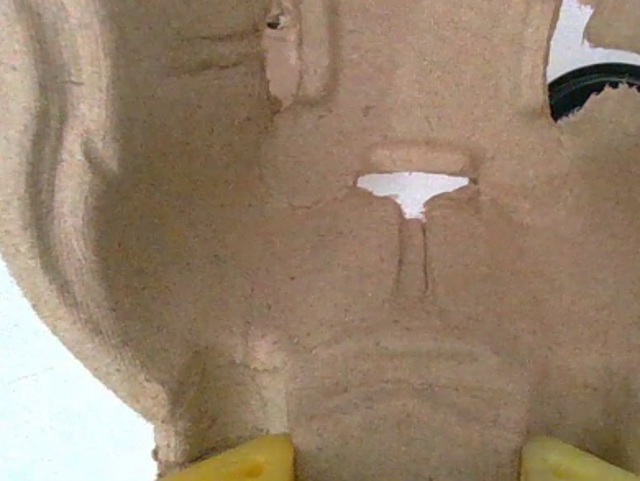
Input: Depth estimate for the spot at (273, 296), please.
(1) 0.19 meters
(2) 0.38 meters
(3) 0.10 meters
Output: (3) 0.10 meters
Input: From this vantage point, how far off is the brown moulded cup carrier at (402, 260)?
(1) 0.10 meters
(2) 0.06 meters
Output: (1) 0.10 meters
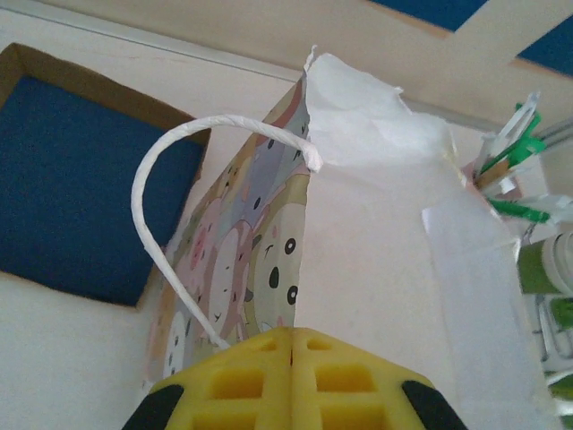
Input: Depth estimate for the shallow box at (81, 179), please.
(1) 0.37 meters
(2) 0.19 meters
Output: (1) 0.37 meters
Input: From this vantage point, how far off is the spot at (457, 15)?
(1) 0.47 meters
(2) 0.22 meters
(3) 0.05 meters
(4) 0.11 meters
Output: (1) 0.47 meters
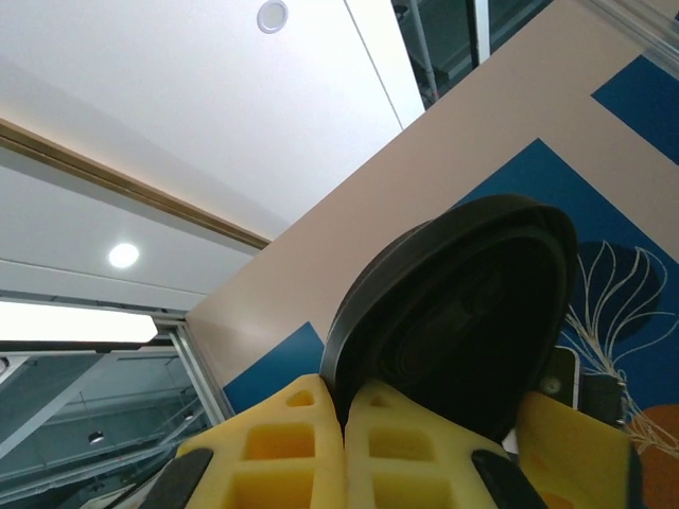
Input: Depth estimate for the black lid at (466, 306), please.
(1) 0.18 meters
(2) 0.12 meters
Output: (2) 0.12 meters
Input: From this vantage point, how far off is the spot at (420, 216)?
(1) 1.57 meters
(2) 0.18 meters
(3) 0.77 meters
(4) 0.38 meters
Output: (3) 0.77 meters
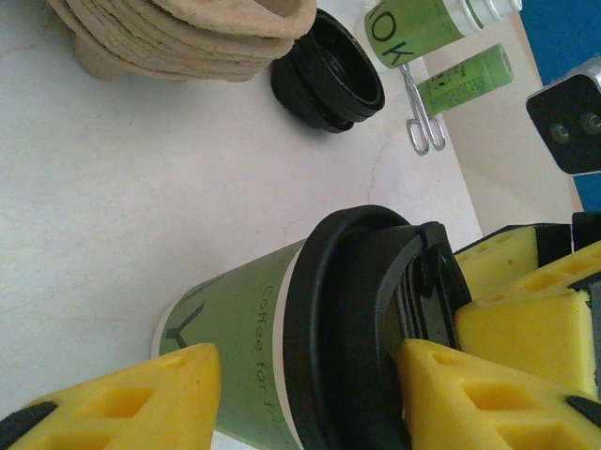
Input: Depth estimate for the spot at (384, 314), please.
(1) 0.04 meters
(2) 0.18 meters
(3) 0.09 meters
Output: (3) 0.09 meters
Input: From this vantage point, how far off is the spot at (515, 384)?
(1) 0.10 meters
(2) 0.07 meters
Output: (2) 0.07 meters
